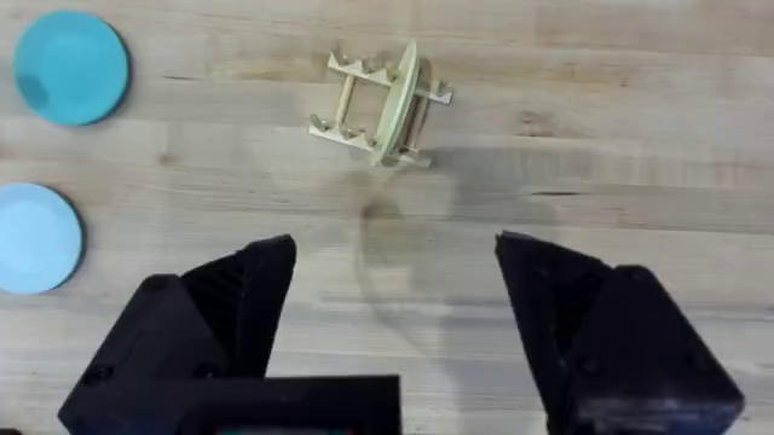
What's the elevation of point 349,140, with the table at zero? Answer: 1.5 cm
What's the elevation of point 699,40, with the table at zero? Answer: 0.0 cm
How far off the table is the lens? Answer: 45.9 cm
